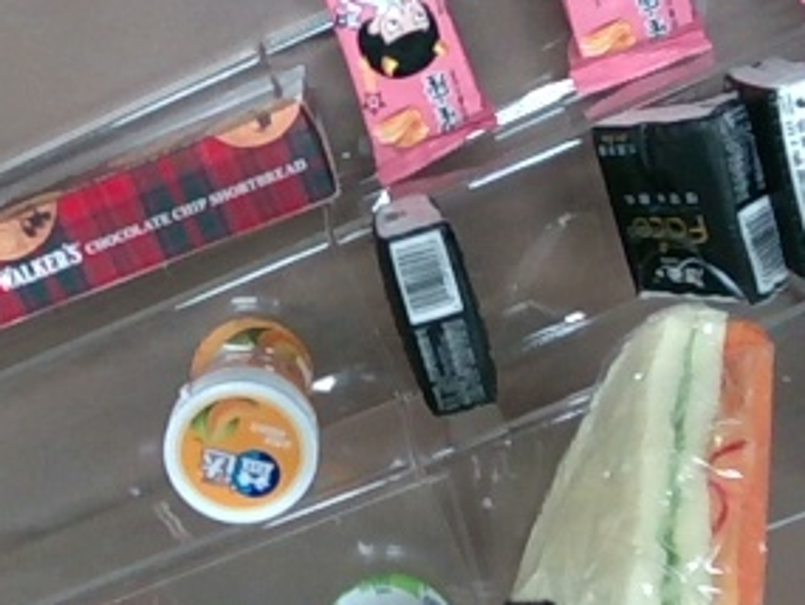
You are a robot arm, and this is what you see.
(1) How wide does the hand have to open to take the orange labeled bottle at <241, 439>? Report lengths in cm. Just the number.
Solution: 5.3
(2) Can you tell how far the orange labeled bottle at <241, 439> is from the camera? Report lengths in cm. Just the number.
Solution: 38.8
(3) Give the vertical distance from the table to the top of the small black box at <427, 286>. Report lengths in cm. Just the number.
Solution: 14.4
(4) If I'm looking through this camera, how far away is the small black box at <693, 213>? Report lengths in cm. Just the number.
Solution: 39.5
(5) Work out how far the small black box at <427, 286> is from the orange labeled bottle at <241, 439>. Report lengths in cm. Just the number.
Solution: 8.8
